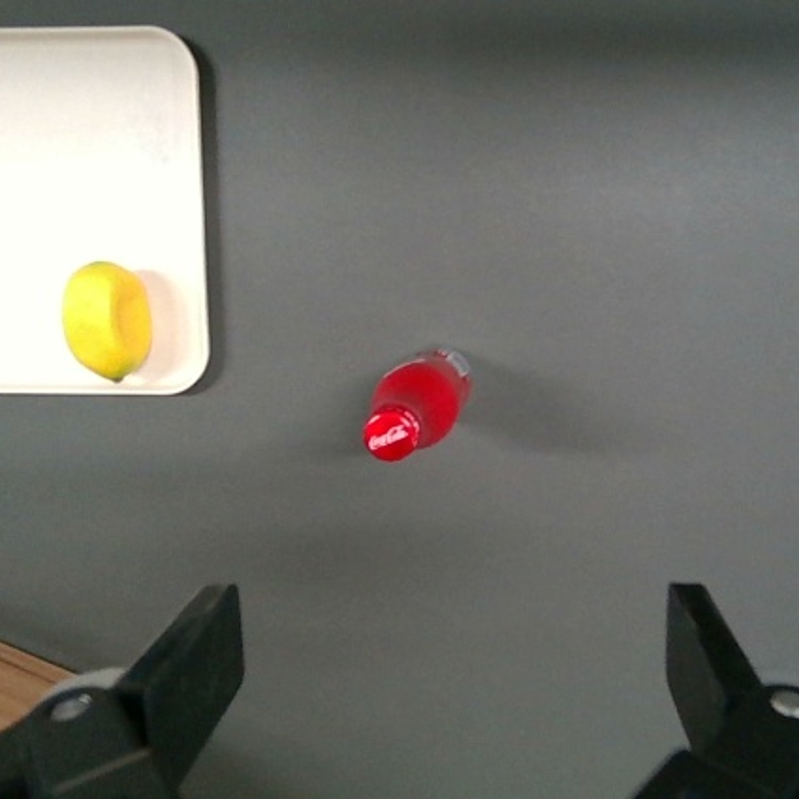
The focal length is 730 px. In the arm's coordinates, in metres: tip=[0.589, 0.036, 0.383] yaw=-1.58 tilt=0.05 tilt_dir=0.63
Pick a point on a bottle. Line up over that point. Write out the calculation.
Bottle: at (418, 399)
Where the gripper would land: (496, 373)
Gap right in the image ≈ -0.040 m
Gap up in the image ≈ 0.003 m
Image right, in the arm's axes = (cos(yaw), sin(yaw)) = (cos(-1.58), sin(-1.58)) = (-0.009, -1.000)
Image up, in the arm's axes = (-sin(yaw), cos(yaw)) = (1.000, -0.009)
Move = gap right * image right + gap up * image up = -0.040 * (-0.009, -1.000) + 0.003 * (1.000, -0.009) = (0.003, 0.040) m
New position = tip + move = (0.589, 0.036) + (0.003, 0.040) = (0.592, 0.076) m
Length of the move = sqrt(0.003^2 + 0.040^2) = 0.040 m
Lined up before the move (within 0.02 m)? 0.040 >= 0.02, so no
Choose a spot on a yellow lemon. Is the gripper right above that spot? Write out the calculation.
Yellow lemon: at (104, 305)
Where the gripper would land: (496, 373)
Gap right in the image ≈ -0.265 m
Gap up in the image ≈ 0.058 m
Image right, in the arm's axes = (cos(yaw), sin(yaw)) = (cos(-1.58), sin(-1.58)) = (-0.009, -1.000)
Image up, in the arm's axes = (-sin(yaw), cos(yaw)) = (1.000, -0.009)
Move = gap right * image right + gap up * image up = -0.265 * (-0.009, -1.000) + 0.058 * (1.000, -0.009) = (0.060, 0.264) m
New position = tip + move = (0.589, 0.036) + (0.060, 0.264) = (0.649, 0.300) m
Length of the move = sqrt(0.060^2 + 0.264^2) = 0.271 m
Lined up (within 0.02 m)? 0.271 >= 0.02, so no
